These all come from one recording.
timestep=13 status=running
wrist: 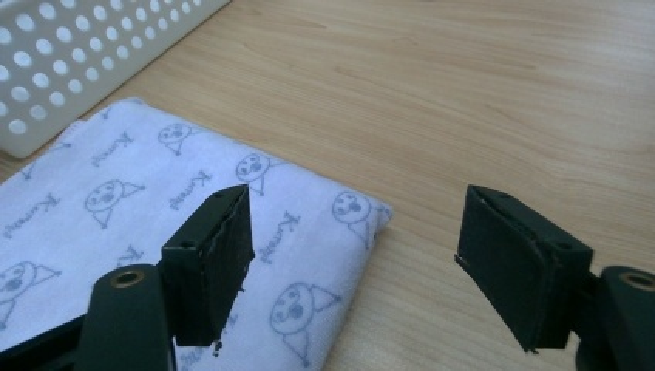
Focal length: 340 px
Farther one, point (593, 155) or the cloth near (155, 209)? point (593, 155)
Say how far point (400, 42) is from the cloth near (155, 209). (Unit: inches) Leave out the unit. 9.0
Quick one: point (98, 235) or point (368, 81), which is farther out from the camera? point (368, 81)
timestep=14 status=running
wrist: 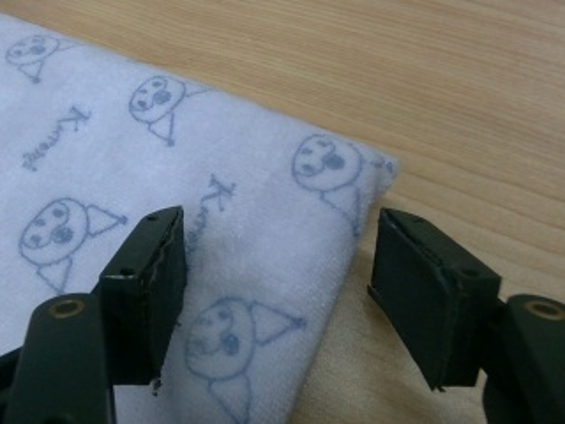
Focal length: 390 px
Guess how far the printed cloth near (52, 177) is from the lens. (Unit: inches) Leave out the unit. 4.2
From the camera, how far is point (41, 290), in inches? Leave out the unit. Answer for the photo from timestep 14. 3.6
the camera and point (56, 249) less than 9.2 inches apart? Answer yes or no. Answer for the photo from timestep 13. Yes.
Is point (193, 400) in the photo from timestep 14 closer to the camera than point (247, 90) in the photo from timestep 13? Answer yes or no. Yes.
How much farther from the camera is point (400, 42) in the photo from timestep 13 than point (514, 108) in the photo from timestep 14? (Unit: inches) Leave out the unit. 5.5
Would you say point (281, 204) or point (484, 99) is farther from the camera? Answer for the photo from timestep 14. point (484, 99)
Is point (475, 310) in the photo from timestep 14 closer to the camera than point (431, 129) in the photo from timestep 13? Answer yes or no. Yes.
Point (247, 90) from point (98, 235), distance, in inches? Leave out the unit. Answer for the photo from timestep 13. 5.7
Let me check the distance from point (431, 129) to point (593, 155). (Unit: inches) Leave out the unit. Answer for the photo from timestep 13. 3.8
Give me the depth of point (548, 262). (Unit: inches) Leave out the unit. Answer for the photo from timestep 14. 4.6
